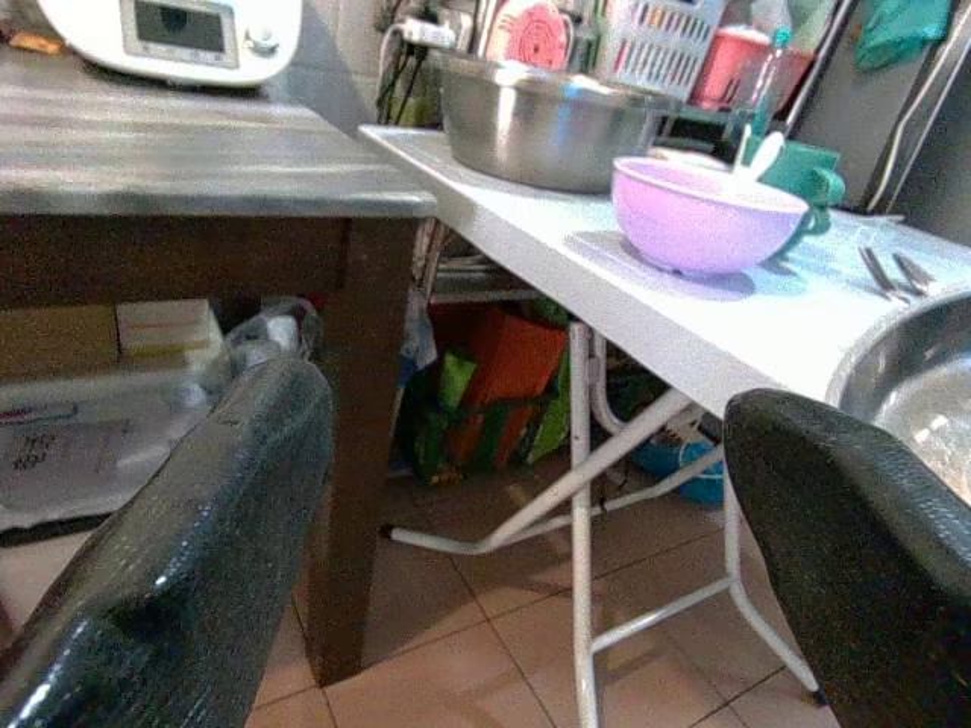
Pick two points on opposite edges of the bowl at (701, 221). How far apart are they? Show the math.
Physical span: about 12.7 cm
Edges: (614, 204), (788, 239)
Apparent span = sqrt((788 - 614)^2 + (239 - 204)^2) = 177 px
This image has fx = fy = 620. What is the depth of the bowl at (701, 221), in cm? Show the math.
Distance from the camera = focal length * physical span / apparent span = 620 * 12.7 / 177 = 44.5 cm
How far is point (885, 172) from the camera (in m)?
1.18
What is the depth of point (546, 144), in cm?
62.6
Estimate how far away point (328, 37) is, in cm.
105.4
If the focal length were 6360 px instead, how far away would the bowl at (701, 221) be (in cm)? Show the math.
Distance from the camera = focal length * physical span / apparent span = 6360 * 12.7 / 177 = 456.3 cm
